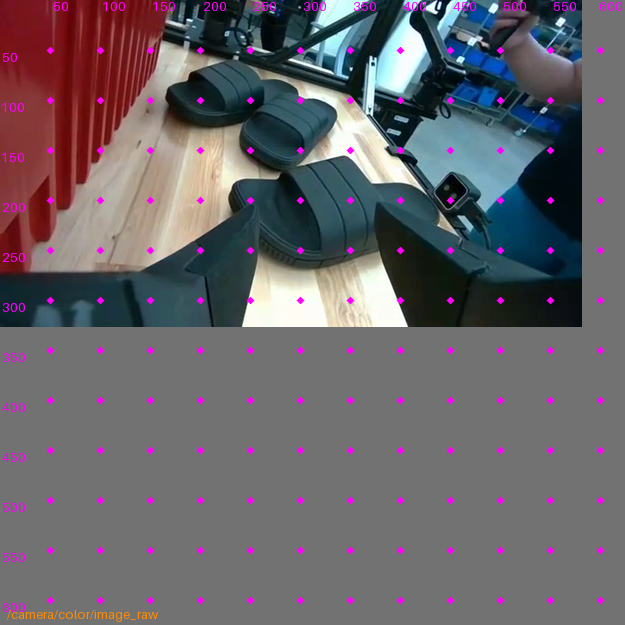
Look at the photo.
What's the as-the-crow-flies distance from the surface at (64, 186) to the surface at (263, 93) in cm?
29.3 centimeters
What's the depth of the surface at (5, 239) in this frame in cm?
14.3 centimeters
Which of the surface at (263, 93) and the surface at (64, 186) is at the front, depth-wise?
the surface at (64, 186)
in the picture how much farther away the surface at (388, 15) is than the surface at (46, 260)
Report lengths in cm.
48.5 centimeters
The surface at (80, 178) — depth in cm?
24.6 centimeters
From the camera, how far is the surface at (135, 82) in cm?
35.9 centimeters
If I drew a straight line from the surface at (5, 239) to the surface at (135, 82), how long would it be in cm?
26.2 centimeters
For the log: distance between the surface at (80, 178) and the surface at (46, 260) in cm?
7.4 centimeters
